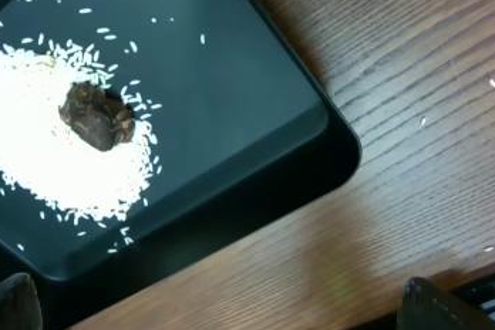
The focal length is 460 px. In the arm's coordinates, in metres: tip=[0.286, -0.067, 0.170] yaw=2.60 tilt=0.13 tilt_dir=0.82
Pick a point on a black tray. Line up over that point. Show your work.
Black tray: pixel (221, 63)
Going straight down, the gripper lands at: (227, 24)
Offset right in the image ≈ -0.003 m
Offset up in the image ≈ -0.022 m
Image right, in the arm's axes = (cos(yaw), sin(yaw)) = (cos(2.60), sin(2.60)) = (-0.857, 0.516)
Image up, in the arm's axes = (-sin(yaw), cos(yaw)) = (-0.516, -0.857)
Move = offset right × image right + offset up × image up = -0.003 × (-0.857, 0.516) + (-0.022) × (-0.516, -0.857) = (0.014, 0.017) m
New position = tip + move = (0.286, -0.067) + (0.014, 0.017) = (0.300, -0.050) m
Length of the move = √(0.014² + 0.017²) = 0.022 m
Lined up before the move (within 0.02 m)? 0.022 ≥ 0.02, so no
